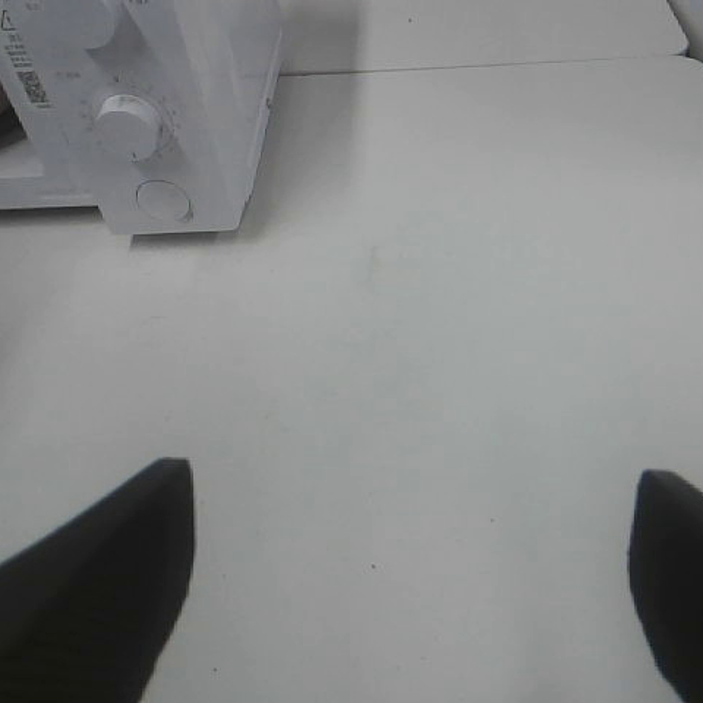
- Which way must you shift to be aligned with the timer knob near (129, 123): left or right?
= left
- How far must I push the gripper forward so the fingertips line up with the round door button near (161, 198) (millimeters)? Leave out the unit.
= 404
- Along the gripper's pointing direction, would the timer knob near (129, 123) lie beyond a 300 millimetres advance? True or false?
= true
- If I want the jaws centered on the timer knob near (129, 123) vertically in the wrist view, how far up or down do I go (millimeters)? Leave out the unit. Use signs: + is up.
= 27
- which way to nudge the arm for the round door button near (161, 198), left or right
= left
